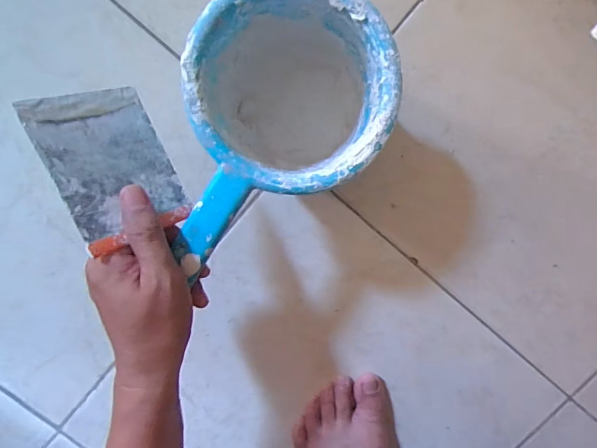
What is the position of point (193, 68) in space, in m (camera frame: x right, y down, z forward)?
(-0.070, -0.104, 0.274)

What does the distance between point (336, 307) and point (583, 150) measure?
29.1 cm

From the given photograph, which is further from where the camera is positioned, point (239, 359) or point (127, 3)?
point (239, 359)

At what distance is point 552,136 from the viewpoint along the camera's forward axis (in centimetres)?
39.0

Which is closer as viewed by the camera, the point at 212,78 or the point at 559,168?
the point at 212,78

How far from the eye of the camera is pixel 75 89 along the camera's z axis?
1.222 feet

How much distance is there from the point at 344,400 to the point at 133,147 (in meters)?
0.323

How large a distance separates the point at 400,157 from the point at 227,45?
0.628 feet

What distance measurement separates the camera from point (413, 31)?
1.232 ft

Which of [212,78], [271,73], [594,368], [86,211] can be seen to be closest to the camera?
[86,211]

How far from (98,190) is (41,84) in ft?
0.589

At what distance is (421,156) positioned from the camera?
1.304 ft

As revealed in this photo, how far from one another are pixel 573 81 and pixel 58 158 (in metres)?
0.442

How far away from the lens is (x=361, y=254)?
41.9cm

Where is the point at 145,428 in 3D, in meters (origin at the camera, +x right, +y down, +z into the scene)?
(-0.105, 0.140, 0.283)

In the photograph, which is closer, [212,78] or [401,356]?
[212,78]

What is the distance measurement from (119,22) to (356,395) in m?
0.438

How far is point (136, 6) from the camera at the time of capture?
0.385 metres

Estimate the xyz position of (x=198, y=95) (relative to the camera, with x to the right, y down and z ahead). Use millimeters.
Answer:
(-68, -87, 278)

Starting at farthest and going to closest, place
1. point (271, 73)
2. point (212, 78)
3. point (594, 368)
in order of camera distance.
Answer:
point (594, 368), point (271, 73), point (212, 78)

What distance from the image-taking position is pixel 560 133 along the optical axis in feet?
1.280

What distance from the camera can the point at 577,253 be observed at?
1.340 ft

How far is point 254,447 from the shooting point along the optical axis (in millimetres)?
465
